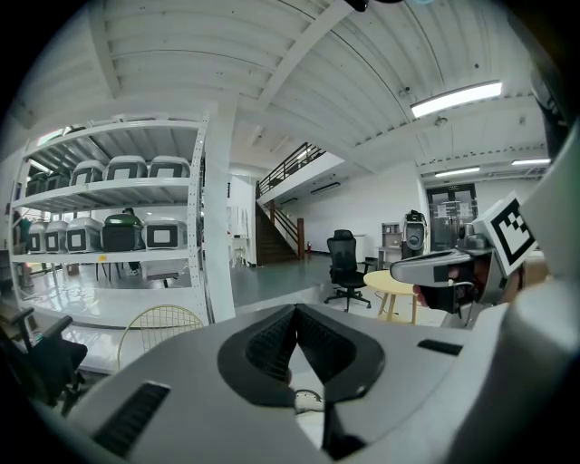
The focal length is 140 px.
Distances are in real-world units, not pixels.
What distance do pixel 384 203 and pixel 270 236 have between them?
370.8 cm

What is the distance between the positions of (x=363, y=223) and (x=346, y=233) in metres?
1.903

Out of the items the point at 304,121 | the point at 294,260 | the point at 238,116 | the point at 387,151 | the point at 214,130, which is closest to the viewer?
the point at 214,130

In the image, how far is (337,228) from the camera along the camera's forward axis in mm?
4433

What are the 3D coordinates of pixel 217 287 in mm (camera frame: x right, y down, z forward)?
(-691, 480, 1136)

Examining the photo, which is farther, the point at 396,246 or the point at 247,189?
the point at 247,189

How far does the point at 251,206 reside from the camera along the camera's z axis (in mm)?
3336

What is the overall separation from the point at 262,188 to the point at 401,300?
745.8 centimetres

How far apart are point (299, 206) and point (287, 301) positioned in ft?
16.127

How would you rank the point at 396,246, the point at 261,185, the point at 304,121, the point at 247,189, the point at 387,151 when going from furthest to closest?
the point at 261,185 → the point at 247,189 → the point at 396,246 → the point at 387,151 → the point at 304,121

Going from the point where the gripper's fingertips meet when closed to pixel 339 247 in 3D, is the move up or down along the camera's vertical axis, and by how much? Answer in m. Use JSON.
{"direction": "down", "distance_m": 0.136}

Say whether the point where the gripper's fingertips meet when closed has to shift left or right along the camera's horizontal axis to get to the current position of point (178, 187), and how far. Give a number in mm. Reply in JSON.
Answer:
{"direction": "left", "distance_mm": 714}

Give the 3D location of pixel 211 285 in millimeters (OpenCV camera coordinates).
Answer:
(-736, 455, 1103)

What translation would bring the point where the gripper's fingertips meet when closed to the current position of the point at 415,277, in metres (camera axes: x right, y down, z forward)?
(0.145, -0.001, 0.023)

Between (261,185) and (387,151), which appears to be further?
(261,185)

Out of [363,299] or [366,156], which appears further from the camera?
[366,156]

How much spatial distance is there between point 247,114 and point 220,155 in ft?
2.505

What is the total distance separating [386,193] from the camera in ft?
9.947

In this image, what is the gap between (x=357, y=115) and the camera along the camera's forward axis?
1.571m

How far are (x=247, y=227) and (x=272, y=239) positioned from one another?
129.5 centimetres

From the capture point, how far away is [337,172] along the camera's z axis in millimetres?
3729

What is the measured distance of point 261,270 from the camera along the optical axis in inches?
116.43

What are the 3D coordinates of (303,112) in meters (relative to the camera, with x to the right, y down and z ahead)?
(0.157, -1.820, 1.611)

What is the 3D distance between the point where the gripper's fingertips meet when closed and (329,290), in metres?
2.310

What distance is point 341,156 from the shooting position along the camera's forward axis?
2474mm

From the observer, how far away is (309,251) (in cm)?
564.8

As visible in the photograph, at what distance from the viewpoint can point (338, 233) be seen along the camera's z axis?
2.135m
